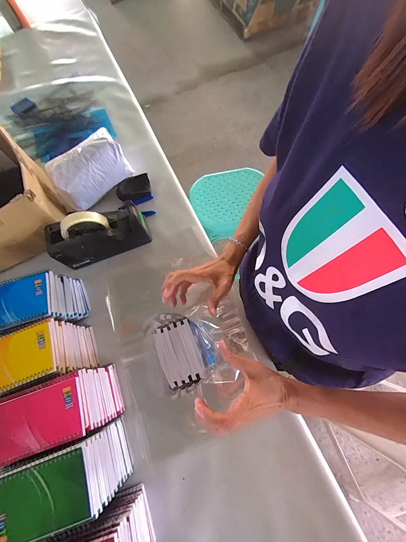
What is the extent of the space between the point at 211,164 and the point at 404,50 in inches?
62.73

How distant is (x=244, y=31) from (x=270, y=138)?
2.013 metres

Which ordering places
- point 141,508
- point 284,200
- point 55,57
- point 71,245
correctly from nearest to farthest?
point 284,200 < point 141,508 < point 71,245 < point 55,57

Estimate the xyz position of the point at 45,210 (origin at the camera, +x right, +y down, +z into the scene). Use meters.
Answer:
(-0.328, -0.126, 0.481)

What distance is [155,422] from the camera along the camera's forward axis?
42.7cm

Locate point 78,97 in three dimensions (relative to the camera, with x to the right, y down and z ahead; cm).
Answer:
(-38.8, -54.0, 71.8)

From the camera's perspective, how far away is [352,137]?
0.556ft

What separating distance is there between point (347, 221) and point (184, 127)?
1721mm

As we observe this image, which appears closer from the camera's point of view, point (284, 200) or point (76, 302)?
point (284, 200)

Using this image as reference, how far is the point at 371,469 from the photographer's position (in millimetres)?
982

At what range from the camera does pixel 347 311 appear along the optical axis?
0.215 meters

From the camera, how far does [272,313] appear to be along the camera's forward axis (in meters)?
0.352

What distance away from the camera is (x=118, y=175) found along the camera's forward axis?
571mm

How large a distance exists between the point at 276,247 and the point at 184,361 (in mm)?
212

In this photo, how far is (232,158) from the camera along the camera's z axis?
1.608 meters

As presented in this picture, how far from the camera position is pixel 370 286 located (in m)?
0.191

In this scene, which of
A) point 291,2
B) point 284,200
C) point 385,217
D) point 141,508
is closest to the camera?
point 385,217

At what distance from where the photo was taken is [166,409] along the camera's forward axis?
17.25 inches

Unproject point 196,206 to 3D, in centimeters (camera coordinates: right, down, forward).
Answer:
(-2.6, -24.5, 87.5)

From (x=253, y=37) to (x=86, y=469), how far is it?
2492 millimetres

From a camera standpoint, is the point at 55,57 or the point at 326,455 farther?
the point at 326,455

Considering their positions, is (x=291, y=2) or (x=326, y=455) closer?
(x=326, y=455)

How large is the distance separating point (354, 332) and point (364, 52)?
0.218m
